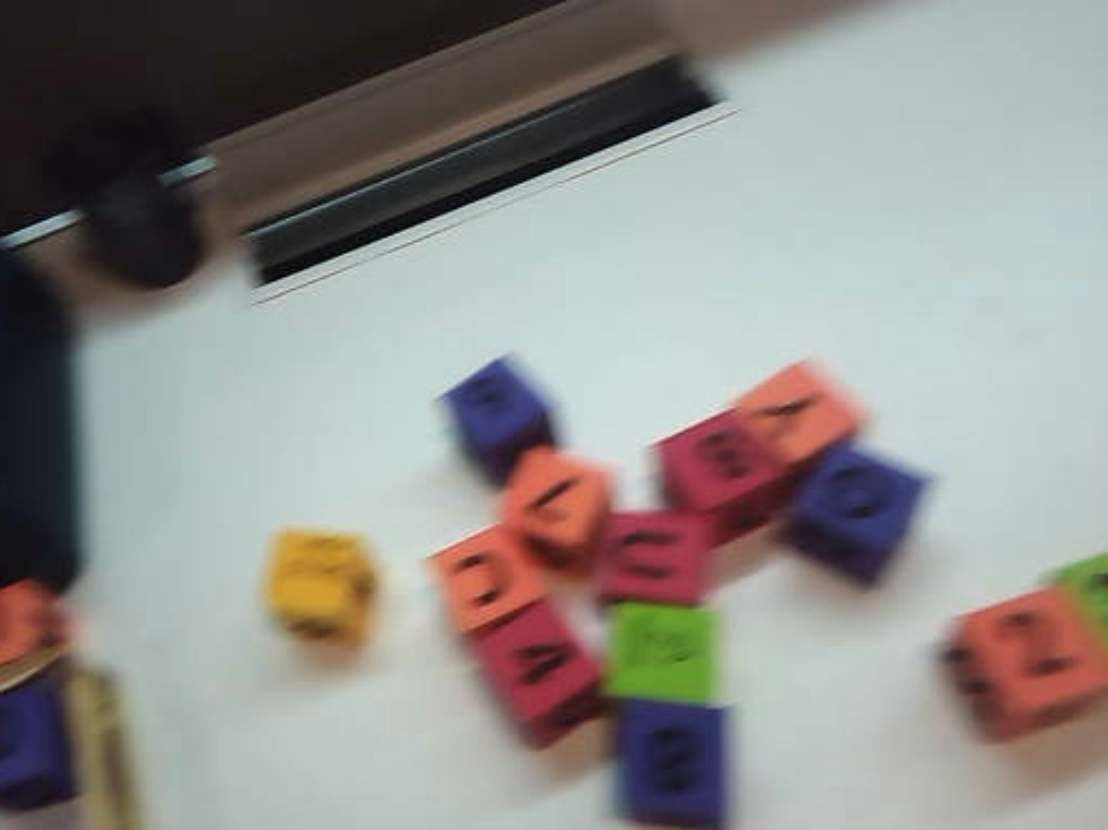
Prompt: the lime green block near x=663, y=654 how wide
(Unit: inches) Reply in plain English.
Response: The width across the lime green block near x=663, y=654 works out to 2.0 inches.

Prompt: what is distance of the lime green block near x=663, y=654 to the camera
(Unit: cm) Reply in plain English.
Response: Relative to the camera, the lime green block near x=663, y=654 sits at a depth of 48.8 centimeters.

